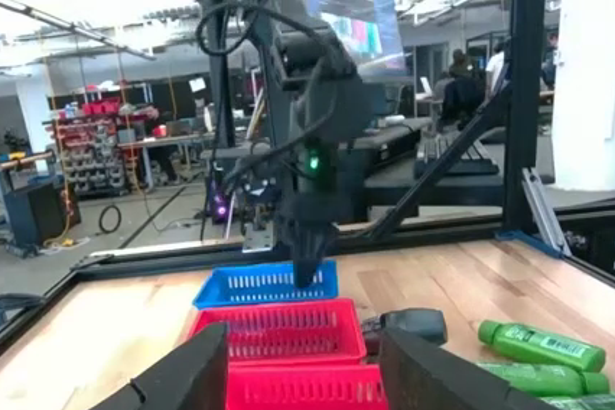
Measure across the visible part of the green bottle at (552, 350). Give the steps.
Physical size: about 12.0 cm
Opposite edges: (478, 332), (604, 364)
Size in pixels = sqrt((604 - 478)^2 + (364 - 332)^2) = 130 px
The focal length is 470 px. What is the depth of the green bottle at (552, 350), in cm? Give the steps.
Depth = focal length * physical size / size in pixels = 470 * 12.0 / 130 = 43.4 cm
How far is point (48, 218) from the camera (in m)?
3.656
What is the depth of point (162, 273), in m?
0.885
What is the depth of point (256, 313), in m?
0.513
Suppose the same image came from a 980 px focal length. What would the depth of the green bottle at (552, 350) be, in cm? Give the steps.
Depth = focal length * physical size / size in pixels = 980 * 12.0 / 130 = 90.5 cm
